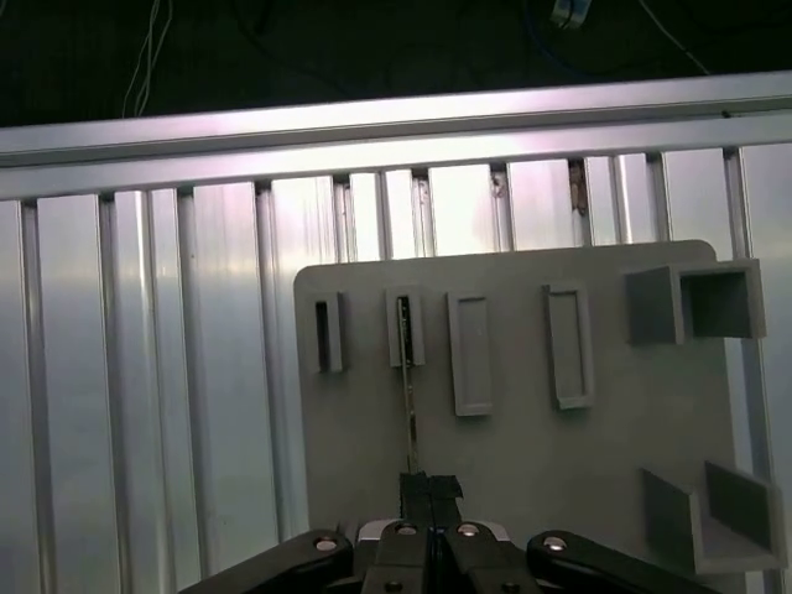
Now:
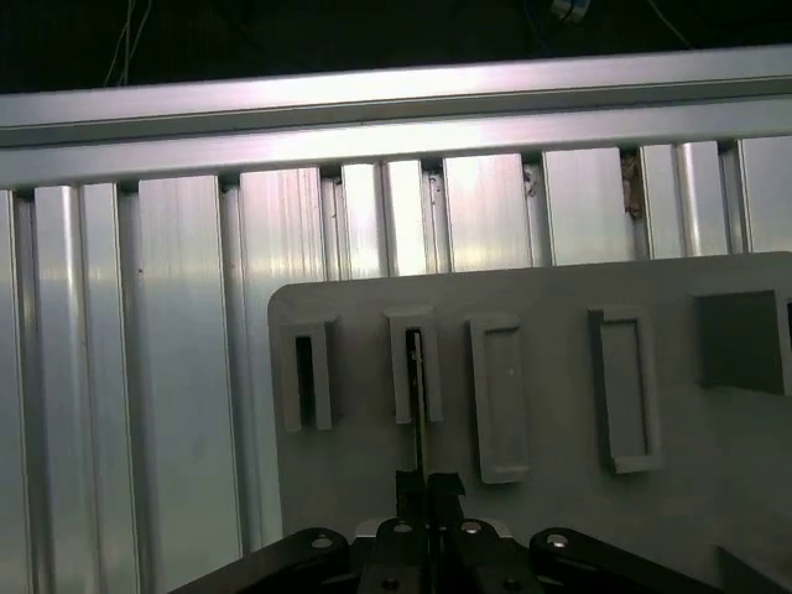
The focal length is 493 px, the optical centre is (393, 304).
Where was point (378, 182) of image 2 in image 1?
[378, 187]
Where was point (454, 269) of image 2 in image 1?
[437, 254]
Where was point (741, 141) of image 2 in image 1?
[664, 153]
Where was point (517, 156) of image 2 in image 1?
[487, 166]
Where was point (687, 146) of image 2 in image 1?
[621, 157]
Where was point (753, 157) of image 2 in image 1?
[673, 166]
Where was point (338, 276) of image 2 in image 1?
[347, 259]
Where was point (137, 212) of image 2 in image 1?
[192, 211]
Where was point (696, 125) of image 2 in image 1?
[628, 141]
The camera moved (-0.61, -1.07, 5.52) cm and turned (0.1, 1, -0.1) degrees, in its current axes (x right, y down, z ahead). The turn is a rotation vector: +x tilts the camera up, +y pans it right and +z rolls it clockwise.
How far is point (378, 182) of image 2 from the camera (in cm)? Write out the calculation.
Match in image 1: (378, 187)
Lens distortion: small
Without the rotation = (378, 187) rotated by (-0.1, -1, 0.1) degrees = (370, 188)
Shift in x = 370 - 378 = -8 px, too small to triangulate
Estimated depth ≈ 19.4 cm
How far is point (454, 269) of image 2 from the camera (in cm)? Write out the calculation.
Match in image 1: (437, 254)
Lens distortion: small
Without the rotation = (437, 254) rotated by (-0.1, -1, 0.1) degrees = (428, 255)
Shift in x = 428 - 454 = -26 px
Pixels from centre = 428 - 393 = 35 px
Depth = (focal length · move right - pixels from centre · move ahead) / shift = (493 · (-0.61) - 35 · 5.52) / (-26) = (-300.73 - 193.2) / (-26) = -493.93 / (-26) = 19.0 cm
